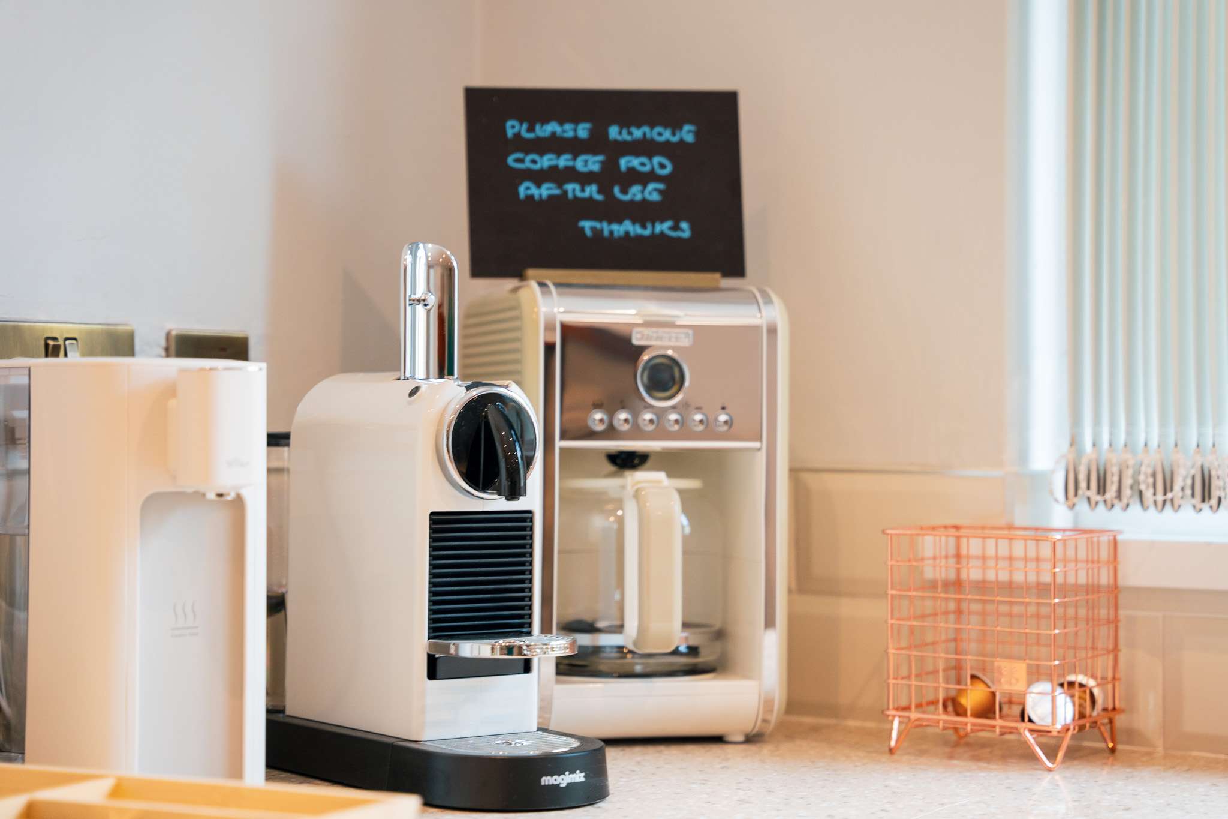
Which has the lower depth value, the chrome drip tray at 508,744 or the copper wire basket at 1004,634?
the chrome drip tray
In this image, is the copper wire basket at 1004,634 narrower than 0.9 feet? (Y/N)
Y
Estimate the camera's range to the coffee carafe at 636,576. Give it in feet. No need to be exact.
roughly 5 feet
